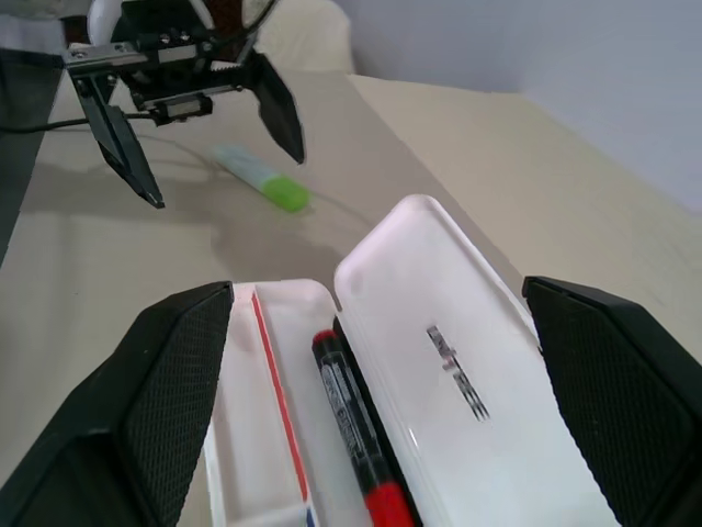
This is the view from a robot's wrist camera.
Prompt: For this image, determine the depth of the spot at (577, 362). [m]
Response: Close to 0.080 m.

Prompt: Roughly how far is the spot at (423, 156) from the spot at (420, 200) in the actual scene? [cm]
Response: Straight line: 31.4 cm.

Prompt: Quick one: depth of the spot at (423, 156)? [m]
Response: Roughly 0.547 m from the viewpoint.

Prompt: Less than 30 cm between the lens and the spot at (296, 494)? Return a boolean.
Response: true

